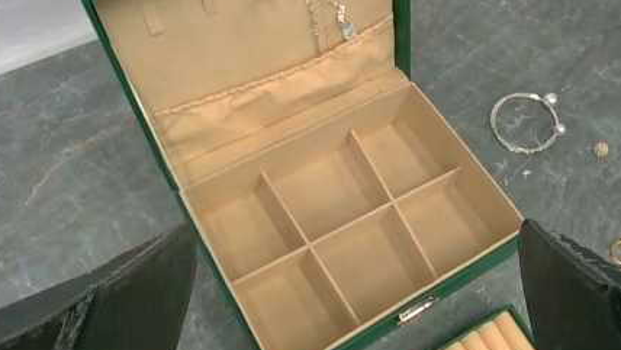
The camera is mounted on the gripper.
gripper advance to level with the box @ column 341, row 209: 0.211 metres.
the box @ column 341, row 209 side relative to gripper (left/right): Left.
